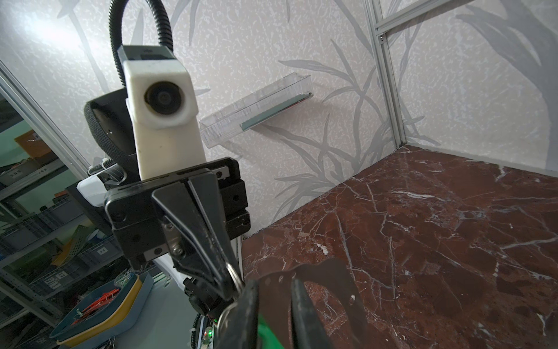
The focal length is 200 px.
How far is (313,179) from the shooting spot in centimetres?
79.1

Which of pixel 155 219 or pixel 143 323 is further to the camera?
pixel 143 323

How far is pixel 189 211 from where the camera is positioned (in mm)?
123

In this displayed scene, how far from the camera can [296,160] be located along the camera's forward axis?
753 mm

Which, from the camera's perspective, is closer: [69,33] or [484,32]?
[484,32]

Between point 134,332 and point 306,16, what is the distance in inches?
41.10

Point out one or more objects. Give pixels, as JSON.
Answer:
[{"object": "thin metal ring", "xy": [232, 273]}, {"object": "green tag", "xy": [268, 331]}]

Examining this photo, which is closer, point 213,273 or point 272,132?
point 213,273

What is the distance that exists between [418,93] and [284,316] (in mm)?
732

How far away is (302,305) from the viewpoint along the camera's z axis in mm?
73

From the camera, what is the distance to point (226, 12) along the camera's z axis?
1.886 ft

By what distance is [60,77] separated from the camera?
54.1cm

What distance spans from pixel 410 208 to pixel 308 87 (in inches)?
16.33

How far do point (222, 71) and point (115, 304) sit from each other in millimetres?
754

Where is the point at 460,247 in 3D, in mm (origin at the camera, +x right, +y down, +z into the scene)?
(361, 127, 375)

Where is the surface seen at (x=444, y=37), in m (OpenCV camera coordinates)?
(0.444, -0.333, 0.505)

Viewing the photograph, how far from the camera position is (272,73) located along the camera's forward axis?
2.123 ft

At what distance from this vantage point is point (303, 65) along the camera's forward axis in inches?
25.93
